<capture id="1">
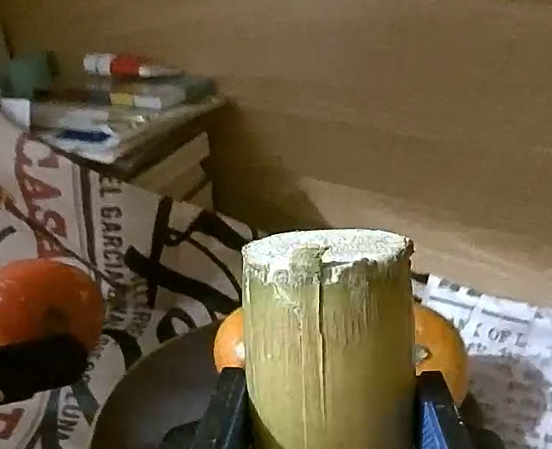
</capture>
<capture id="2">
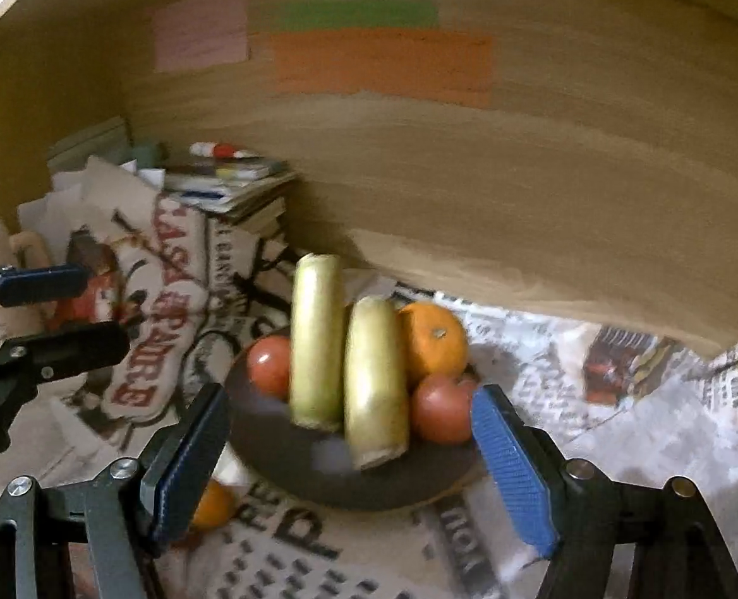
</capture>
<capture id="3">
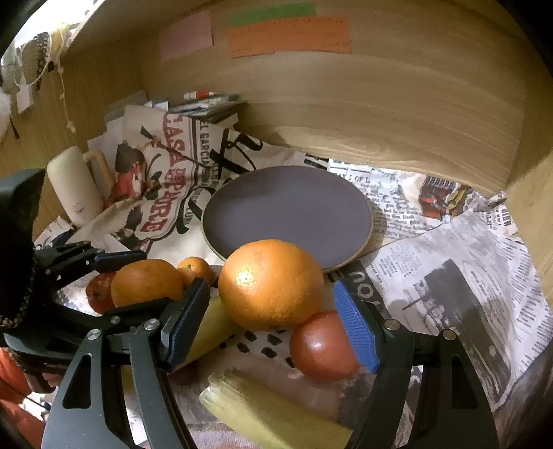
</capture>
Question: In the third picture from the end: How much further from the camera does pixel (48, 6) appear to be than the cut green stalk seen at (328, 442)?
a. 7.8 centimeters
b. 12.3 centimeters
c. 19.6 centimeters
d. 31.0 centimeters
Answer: d.

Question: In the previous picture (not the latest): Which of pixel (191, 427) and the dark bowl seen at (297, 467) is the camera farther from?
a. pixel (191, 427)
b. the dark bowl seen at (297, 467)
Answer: b.

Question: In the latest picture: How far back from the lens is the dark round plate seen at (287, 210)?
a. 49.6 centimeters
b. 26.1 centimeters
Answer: b.

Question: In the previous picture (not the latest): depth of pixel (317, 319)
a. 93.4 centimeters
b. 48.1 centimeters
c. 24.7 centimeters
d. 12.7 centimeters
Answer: c.

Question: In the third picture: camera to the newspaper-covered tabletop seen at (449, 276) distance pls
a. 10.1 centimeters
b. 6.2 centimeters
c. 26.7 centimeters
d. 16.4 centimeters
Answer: d.

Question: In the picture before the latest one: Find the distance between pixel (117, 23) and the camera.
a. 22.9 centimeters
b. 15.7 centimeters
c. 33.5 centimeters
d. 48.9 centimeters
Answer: c.

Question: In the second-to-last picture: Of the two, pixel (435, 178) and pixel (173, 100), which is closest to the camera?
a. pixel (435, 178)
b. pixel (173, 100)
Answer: a.

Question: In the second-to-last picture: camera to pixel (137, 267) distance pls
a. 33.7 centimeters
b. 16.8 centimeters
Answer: a.

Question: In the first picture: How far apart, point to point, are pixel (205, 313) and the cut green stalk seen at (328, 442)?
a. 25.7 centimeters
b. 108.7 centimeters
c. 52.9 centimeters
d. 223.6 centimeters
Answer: a.

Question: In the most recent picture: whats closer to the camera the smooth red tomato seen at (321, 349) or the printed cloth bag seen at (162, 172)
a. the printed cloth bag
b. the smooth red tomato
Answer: b.

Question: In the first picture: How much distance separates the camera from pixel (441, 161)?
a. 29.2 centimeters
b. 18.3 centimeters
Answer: a.

